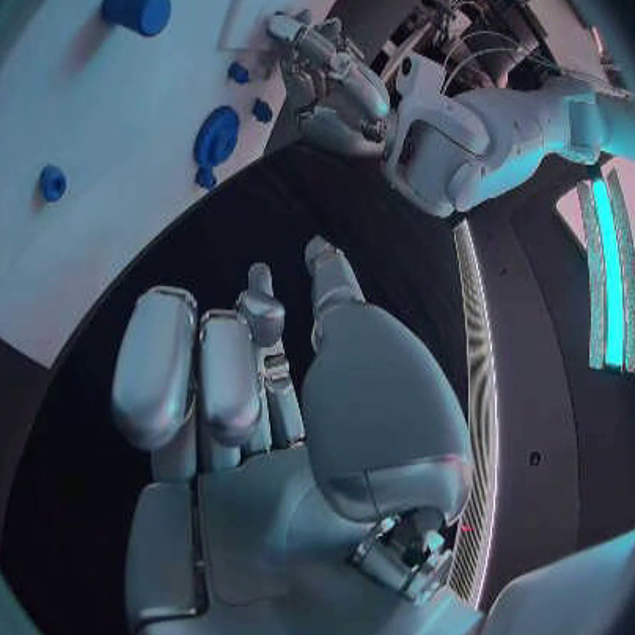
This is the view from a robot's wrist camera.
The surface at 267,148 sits 0.339 m from the camera.
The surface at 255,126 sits 0.247 m from the camera.
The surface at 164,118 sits 0.109 m from the camera.
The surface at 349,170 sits 1.230 m from the camera.
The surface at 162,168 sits 0.144 m from the camera.
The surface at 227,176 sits 0.275 m from the camera.
